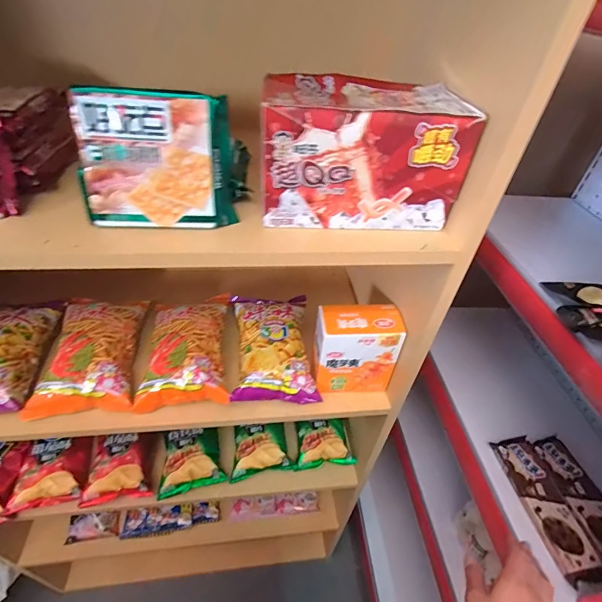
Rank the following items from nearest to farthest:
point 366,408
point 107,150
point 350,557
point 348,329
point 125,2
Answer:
point 107,150
point 348,329
point 366,408
point 125,2
point 350,557

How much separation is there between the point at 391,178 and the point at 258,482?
2.302 feet

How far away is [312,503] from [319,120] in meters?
1.023

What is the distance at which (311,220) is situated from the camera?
1.298ft

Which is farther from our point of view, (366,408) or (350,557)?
(350,557)

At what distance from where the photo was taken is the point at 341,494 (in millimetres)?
1012

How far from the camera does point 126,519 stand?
973 mm

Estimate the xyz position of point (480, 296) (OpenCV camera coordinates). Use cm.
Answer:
(50.7, -1.3, 102.6)

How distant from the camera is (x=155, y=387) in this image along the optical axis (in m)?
0.546

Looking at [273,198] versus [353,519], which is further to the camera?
[353,519]

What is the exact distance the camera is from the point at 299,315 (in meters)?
0.657

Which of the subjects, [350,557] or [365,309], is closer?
[365,309]

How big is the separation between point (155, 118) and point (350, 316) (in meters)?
0.353

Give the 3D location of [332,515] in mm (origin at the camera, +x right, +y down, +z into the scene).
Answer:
(90, 607, 1026)

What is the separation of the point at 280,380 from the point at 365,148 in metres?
0.363

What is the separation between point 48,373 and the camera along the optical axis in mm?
547

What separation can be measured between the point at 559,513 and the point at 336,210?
0.608 m

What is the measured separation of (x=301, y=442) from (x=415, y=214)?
1.999 feet

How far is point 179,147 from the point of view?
0.346 metres

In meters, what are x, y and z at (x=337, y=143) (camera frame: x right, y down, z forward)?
(0.034, -0.147, 0.338)

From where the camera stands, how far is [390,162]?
1.166 ft

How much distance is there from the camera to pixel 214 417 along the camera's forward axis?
0.570m

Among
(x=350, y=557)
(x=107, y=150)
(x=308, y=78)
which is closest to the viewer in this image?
(x=107, y=150)
